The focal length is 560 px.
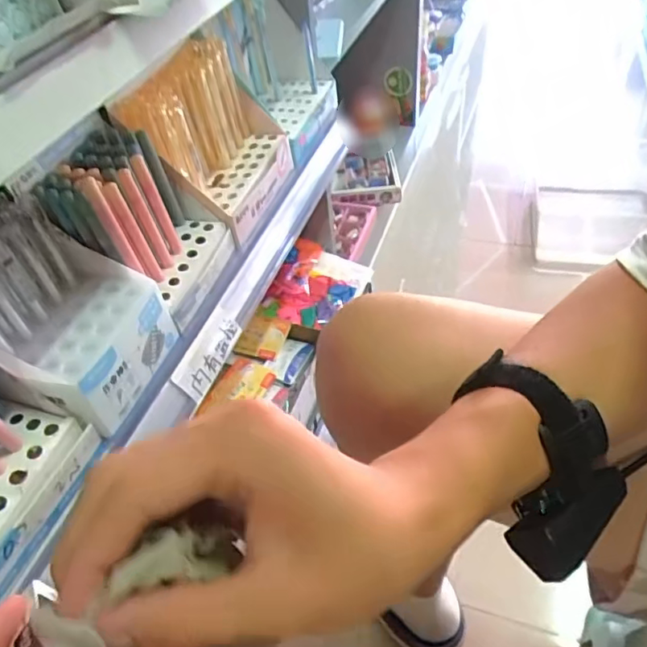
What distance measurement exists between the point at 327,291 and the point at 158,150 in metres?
0.417

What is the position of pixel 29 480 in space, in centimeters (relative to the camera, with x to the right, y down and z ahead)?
(-18.8, 10.0, 35.8)

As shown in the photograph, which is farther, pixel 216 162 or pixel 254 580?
pixel 216 162

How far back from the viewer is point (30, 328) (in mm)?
419

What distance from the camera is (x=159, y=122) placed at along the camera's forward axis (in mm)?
488

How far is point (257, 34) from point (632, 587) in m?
0.699

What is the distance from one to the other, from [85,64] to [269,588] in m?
0.301

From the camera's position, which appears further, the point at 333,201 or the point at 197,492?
the point at 333,201

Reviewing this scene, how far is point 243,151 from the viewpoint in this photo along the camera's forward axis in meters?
0.614

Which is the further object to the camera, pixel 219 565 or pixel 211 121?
pixel 211 121

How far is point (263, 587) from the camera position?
188 millimetres

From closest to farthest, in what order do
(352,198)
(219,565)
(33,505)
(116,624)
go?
(116,624)
(219,565)
(33,505)
(352,198)

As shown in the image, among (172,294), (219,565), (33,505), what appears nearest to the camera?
(219,565)

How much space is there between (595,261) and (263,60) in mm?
840

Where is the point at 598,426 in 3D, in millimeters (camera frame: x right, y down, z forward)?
(134, 51, 274)

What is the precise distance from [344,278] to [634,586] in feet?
2.085

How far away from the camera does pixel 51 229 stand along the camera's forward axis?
42.3 cm

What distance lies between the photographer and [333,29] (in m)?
0.901

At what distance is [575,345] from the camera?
0.295m

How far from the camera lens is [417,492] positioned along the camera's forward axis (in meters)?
0.228

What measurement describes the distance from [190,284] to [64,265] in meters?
0.101

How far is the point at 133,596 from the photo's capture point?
18.5cm

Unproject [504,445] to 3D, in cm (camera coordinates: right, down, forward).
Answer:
(8.0, 5.4, 24.7)
